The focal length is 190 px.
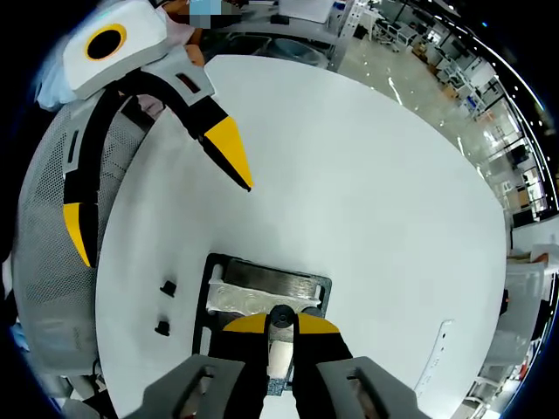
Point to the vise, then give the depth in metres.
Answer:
(263, 272), 0.148 metres

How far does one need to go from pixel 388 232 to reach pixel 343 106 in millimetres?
218

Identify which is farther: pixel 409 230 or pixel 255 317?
pixel 409 230

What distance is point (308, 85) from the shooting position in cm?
26.0

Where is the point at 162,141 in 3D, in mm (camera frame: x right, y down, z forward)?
(-171, -115, 204)

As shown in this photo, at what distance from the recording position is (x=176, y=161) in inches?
7.91

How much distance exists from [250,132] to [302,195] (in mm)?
111

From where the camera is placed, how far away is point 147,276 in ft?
0.55

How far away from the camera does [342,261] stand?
0.20 m

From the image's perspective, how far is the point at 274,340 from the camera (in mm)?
148

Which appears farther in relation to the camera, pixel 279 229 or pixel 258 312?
pixel 279 229

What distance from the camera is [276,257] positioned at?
7.61 inches

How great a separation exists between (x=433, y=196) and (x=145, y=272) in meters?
0.46

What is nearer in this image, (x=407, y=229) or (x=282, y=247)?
(x=282, y=247)

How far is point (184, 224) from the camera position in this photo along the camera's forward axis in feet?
0.61

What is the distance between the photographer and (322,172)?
0.729 feet

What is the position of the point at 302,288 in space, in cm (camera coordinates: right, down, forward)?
(1.7, 5.6, 14.9)

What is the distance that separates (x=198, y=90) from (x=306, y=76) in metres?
0.28

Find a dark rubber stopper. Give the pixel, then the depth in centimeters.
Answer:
[281,316], 11.6 centimeters
